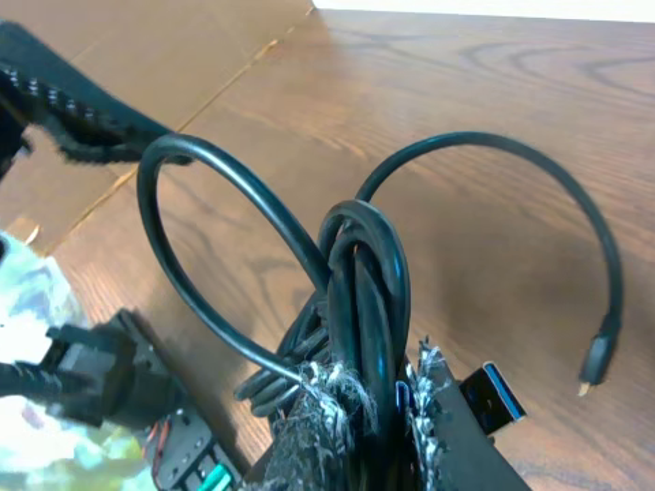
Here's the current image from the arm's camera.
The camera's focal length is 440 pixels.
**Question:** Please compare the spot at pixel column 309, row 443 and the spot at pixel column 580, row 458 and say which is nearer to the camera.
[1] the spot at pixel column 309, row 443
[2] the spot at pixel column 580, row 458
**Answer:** [1]

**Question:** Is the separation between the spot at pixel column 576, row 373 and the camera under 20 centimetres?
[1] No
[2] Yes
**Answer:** [1]

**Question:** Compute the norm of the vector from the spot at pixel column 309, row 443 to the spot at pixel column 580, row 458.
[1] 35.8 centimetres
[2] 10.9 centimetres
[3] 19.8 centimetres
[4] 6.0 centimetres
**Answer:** [1]

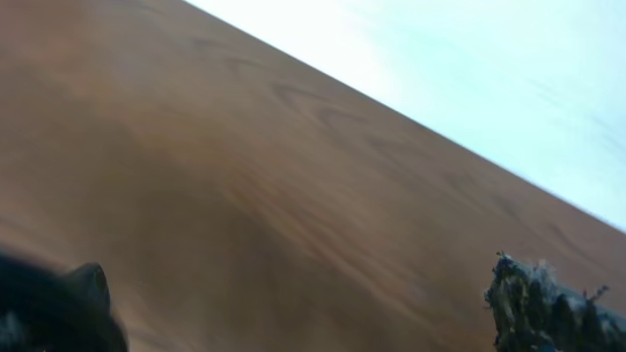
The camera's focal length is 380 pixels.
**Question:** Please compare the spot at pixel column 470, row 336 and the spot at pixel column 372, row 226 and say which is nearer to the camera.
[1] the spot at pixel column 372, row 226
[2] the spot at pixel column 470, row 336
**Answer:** [2]

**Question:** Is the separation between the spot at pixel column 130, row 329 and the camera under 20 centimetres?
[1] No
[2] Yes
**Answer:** [1]

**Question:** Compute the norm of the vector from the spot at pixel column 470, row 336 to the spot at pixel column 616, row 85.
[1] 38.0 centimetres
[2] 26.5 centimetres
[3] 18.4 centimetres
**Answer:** [1]

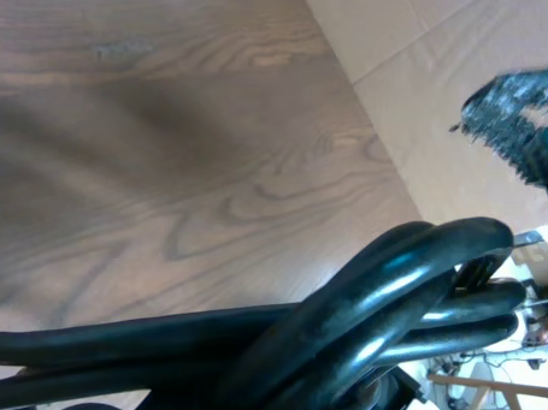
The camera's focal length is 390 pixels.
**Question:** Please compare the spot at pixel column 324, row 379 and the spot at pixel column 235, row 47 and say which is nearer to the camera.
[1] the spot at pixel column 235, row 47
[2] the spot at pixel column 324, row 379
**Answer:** [2]

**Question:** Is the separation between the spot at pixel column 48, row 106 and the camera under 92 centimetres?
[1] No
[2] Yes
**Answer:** [2]

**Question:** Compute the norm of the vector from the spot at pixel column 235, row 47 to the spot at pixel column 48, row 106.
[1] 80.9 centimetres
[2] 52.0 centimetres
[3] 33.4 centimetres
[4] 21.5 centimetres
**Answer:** [3]

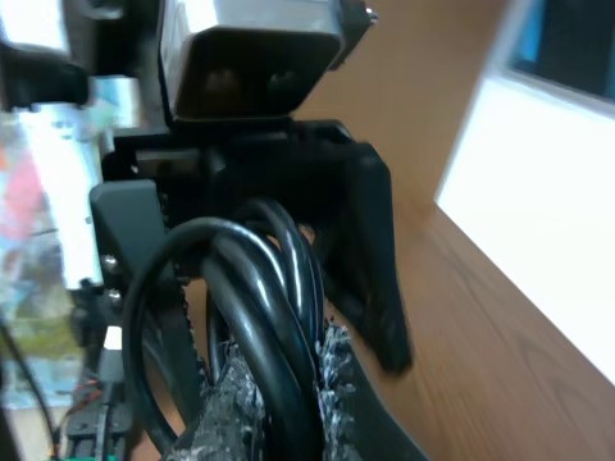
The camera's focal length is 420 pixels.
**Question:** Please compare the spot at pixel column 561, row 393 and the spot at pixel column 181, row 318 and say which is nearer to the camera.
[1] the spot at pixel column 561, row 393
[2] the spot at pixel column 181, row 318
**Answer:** [2]

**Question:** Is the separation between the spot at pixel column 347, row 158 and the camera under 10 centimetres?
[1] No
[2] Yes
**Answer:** [1]

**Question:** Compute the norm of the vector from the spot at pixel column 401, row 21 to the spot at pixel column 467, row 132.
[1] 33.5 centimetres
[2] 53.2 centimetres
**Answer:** [1]

